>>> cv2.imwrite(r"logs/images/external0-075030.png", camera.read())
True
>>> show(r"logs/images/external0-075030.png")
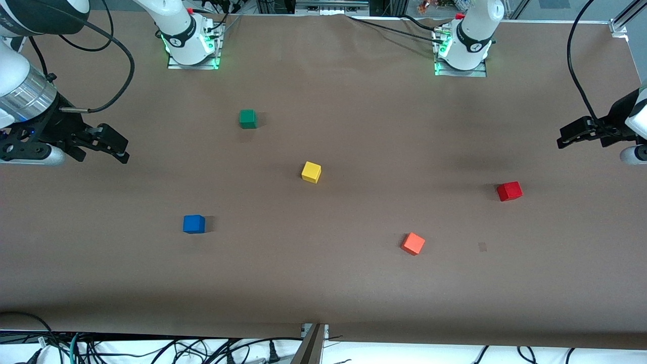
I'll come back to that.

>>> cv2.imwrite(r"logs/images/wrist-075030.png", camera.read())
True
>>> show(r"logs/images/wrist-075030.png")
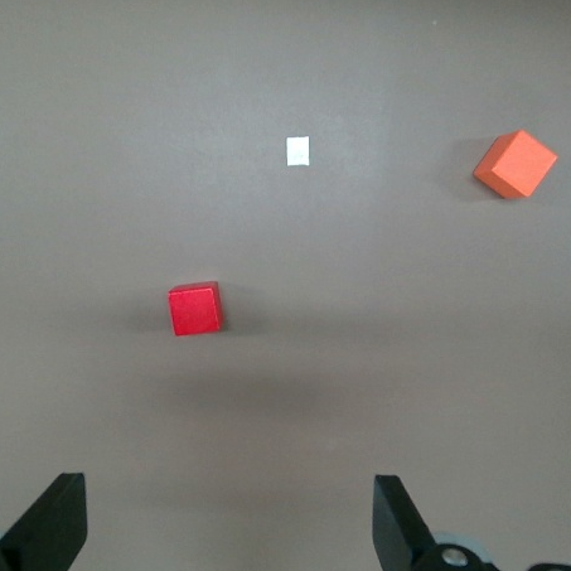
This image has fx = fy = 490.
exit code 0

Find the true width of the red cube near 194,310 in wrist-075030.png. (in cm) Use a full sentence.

Side to side, the width of the red cube near 194,310 in wrist-075030.png is about 5.6 cm.

